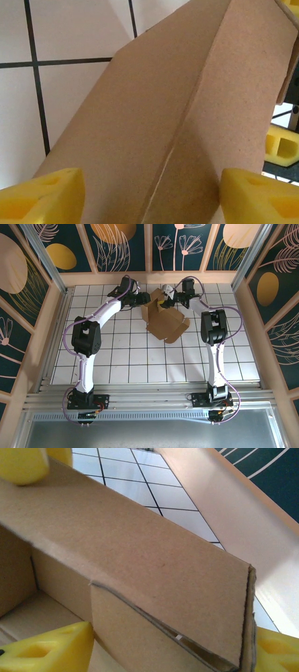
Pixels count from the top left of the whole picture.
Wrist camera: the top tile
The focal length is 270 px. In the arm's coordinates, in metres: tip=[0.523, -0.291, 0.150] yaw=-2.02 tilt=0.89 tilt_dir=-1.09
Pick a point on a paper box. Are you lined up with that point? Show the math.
Paper box: at (189, 115)
Going straight down, the gripper lands at: (151, 179)
Gap right in the image ≈ 0.005 m
Gap up in the image ≈ 0.022 m
Image right, in the arm's axes = (cos(yaw), sin(yaw)) = (cos(-2.02), sin(-2.02)) = (-0.434, -0.901)
Image up, in the arm's axes = (-sin(yaw), cos(yaw)) = (0.901, -0.434)
Move = gap right × image right + gap up × image up = 0.005 × (-0.434, -0.901) + 0.022 × (0.901, -0.434) = (0.018, -0.014) m
Target = tip + move = (0.523, -0.291) + (0.018, -0.014) = (0.541, -0.305) m
Distance to move = √(0.018² + (-0.014)²) = 0.023 m
Lined up (within 0.02 m)? 0.023 ≥ 0.02, so no
